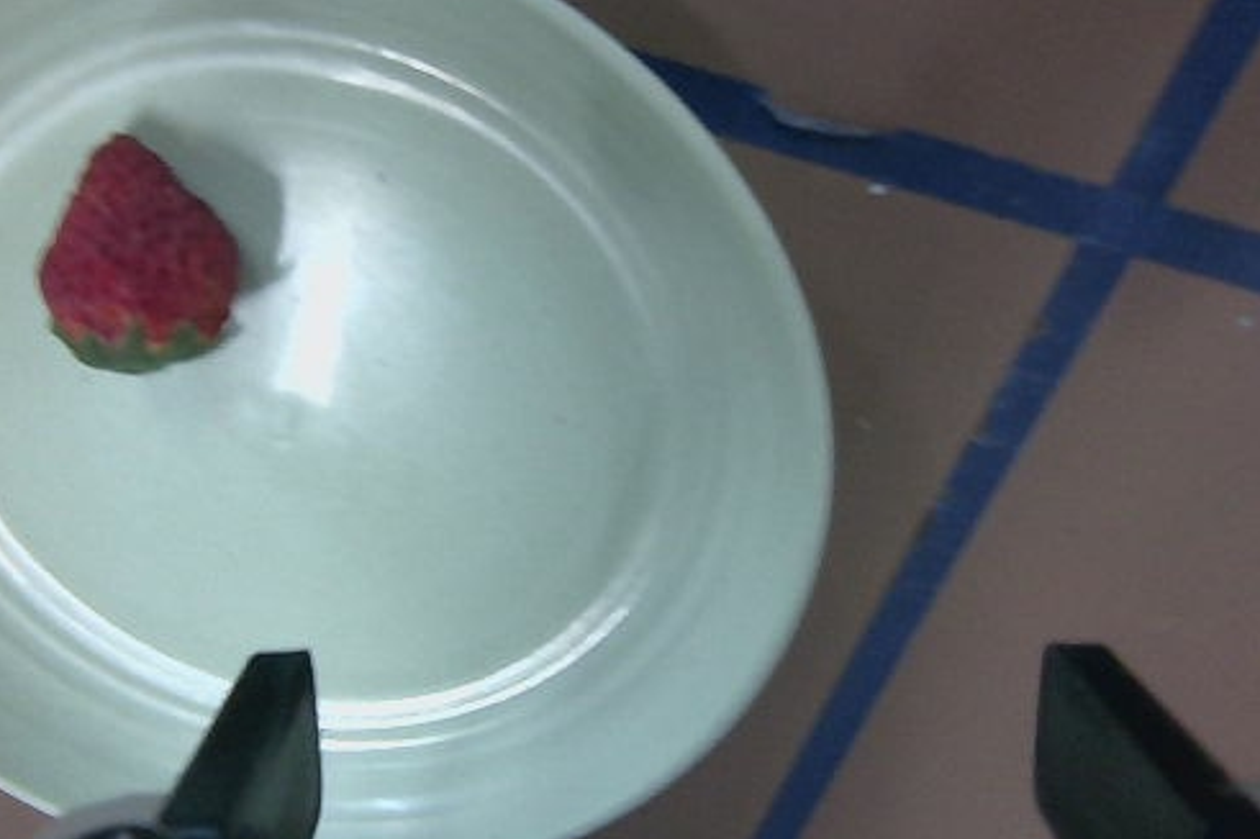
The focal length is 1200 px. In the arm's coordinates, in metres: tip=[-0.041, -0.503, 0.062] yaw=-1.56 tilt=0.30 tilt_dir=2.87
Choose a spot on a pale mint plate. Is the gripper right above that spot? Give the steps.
Pale mint plate: pixel (496, 457)
Spot straight below the gripper: (688, 431)
Offset right in the picture ≈ -0.036 m
Offset up in the picture ≈ -0.010 m
Picture right, in the arm's axes = (cos(yaw), sin(yaw)) = (cos(-1.56), sin(-1.56)) = (0.011, -1.000)
Picture up, in the arm's axes = (-sin(yaw), cos(yaw)) = (1.000, 0.011)
Move = offset right * picture right + offset up * picture up = -0.036 * (0.011, -1.000) + (-0.010) * (1.000, 0.011) = (-0.010, 0.036) m
Target = tip + move = (-0.041, -0.503) + (-0.010, 0.036) = (-0.051, -0.467) m
Distance to move = sqrt((-0.010)^2 + 0.036^2) = 0.037 m
Lined up (within 0.02 m)? 0.037 >= 0.02, so no
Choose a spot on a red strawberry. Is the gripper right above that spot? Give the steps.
Red strawberry: pixel (137, 273)
Spot straight below the gripper: (688, 431)
Offset right in the picture ≈ -0.088 m
Offset up in the picture ≈ 0.036 m
Picture right, in the arm's axes = (cos(yaw), sin(yaw)) = (cos(-1.56), sin(-1.56)) = (0.011, -1.000)
Picture up, in the arm's axes = (-sin(yaw), cos(yaw)) = (1.000, 0.011)
Move = offset right * picture right + offset up * picture up = -0.088 * (0.011, -1.000) + 0.036 * (1.000, 0.011) = (0.035, 0.088) m
Target = tip + move = (-0.041, -0.503) + (0.035, 0.088) = (-0.006, -0.415) m
Distance to move = sqrt(0.035^2 + 0.088^2) = 0.095 m
Lined up (within 0.02 m)? 0.095 >= 0.02, so no
